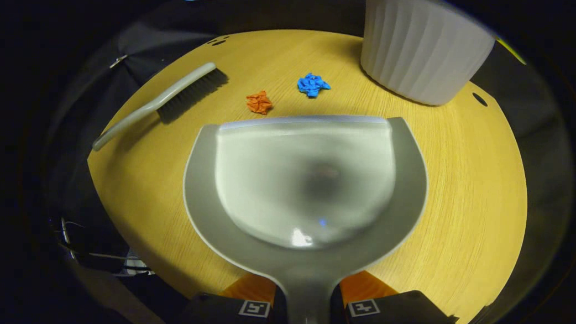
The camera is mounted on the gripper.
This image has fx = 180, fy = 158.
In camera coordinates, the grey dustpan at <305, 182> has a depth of 16.1 centimeters.
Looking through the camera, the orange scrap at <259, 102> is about 22.1 centimeters away.
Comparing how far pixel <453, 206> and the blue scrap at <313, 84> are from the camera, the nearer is pixel <453, 206>.
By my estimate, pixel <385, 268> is 12.5 centimeters from the camera.
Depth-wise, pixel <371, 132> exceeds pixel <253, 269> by 6.8 centimeters.
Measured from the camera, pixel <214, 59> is 34.5 centimeters away.
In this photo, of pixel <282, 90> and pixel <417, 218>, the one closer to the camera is pixel <417, 218>.
